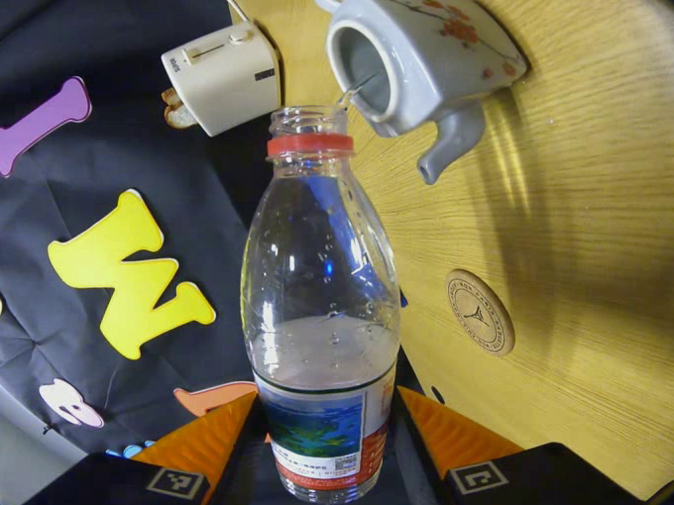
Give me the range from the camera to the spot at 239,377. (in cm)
approx. 65 cm
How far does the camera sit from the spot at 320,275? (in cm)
approx. 9 cm
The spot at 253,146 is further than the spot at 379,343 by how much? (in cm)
approx. 49 cm
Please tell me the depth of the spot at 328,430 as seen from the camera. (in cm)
approx. 10 cm
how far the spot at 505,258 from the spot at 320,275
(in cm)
approx. 17 cm
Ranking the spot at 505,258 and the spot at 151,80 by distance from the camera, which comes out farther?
the spot at 151,80
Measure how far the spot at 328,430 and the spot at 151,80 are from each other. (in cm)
approx. 80 cm
